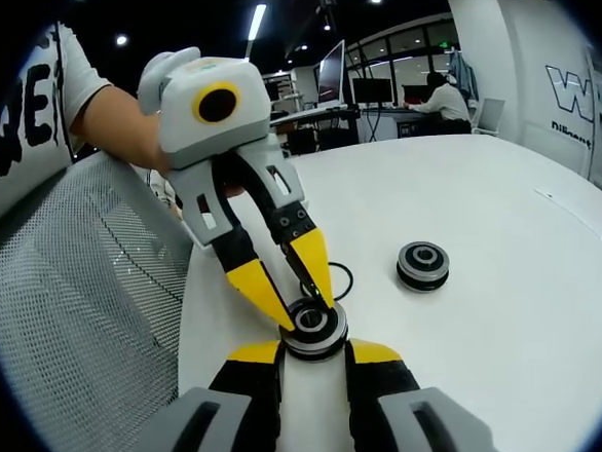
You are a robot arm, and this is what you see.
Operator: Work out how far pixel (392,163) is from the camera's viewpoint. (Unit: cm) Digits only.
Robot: 39.2
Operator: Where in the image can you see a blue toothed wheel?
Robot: Not in this picture
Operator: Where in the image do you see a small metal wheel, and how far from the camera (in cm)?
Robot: (313,331), 11.1 cm
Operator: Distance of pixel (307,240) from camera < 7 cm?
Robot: No
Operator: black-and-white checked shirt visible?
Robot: No
